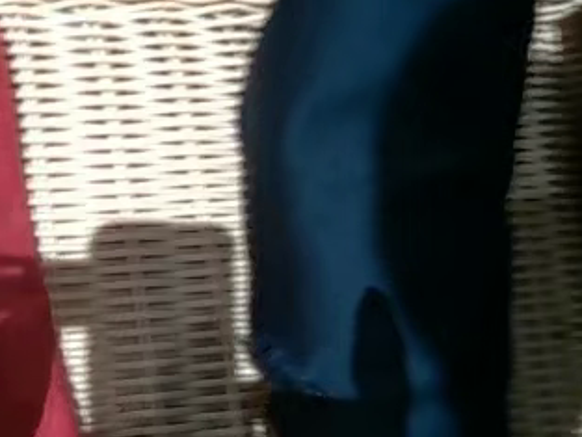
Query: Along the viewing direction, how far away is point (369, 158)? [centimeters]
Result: 22.1
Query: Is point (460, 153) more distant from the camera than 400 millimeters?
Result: No.
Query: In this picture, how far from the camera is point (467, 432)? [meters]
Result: 0.221
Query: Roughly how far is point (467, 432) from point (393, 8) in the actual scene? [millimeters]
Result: 129
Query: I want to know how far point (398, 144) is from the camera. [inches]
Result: 8.8
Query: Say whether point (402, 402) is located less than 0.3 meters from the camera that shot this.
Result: Yes.
